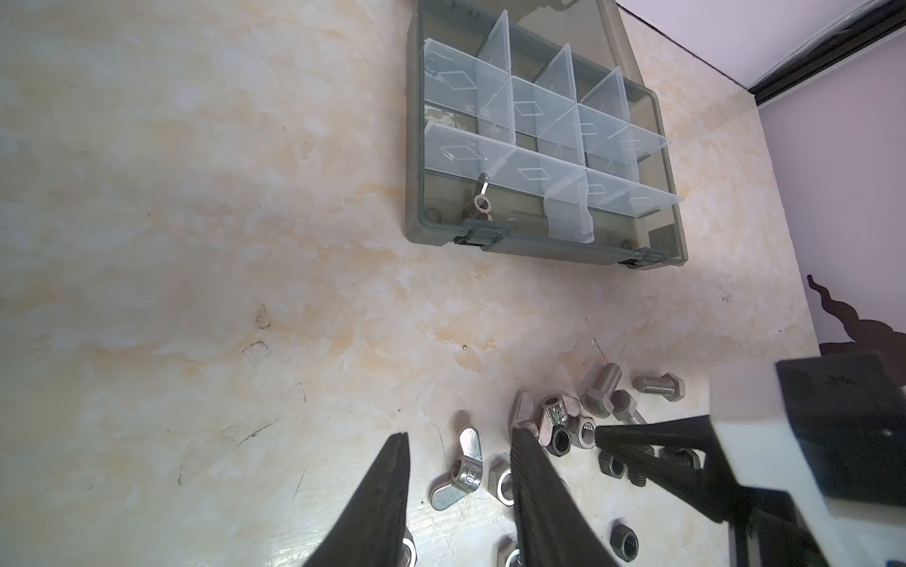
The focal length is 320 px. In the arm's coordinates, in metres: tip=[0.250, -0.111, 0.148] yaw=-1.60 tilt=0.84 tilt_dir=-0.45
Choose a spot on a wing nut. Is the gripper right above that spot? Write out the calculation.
Wing nut: at (481, 201)
Spot straight below the gripper: (370, 406)
Error right in the image ≈ 0.081 m
Error up in the image ≈ 0.152 m
Image right, in the arm's axes = (cos(yaw), sin(yaw)) = (cos(-1.60), sin(-1.60)) = (-0.029, -1.000)
Image up, in the arm's axes = (-sin(yaw), cos(yaw)) = (1.000, -0.029)
Move = error right × image right + error up × image up = 0.081 × (-0.029, -1.000) + 0.152 × (1.000, -0.029) = (0.150, -0.085) m
Target = tip + move = (0.250, -0.111) + (0.150, -0.085) = (0.400, -0.196) m
Distance to move = √(0.150² + (-0.085)²) = 0.172 m
Lined up (within 0.02 m)? 0.172 ≥ 0.02, so no
